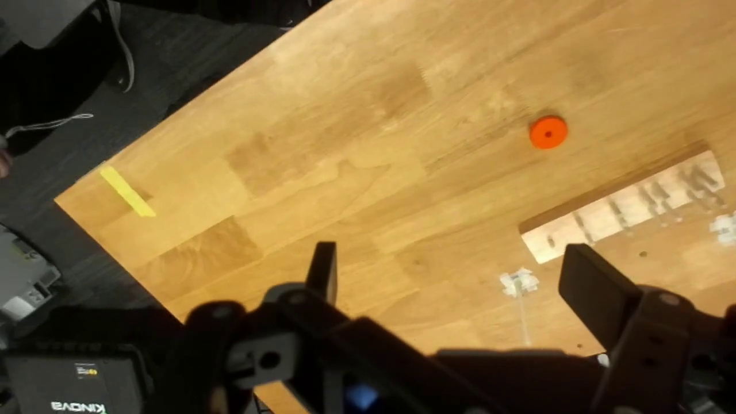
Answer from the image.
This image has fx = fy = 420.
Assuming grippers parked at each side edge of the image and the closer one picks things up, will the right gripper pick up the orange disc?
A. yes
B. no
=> A
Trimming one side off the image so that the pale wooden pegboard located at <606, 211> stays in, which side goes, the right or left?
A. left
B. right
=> A
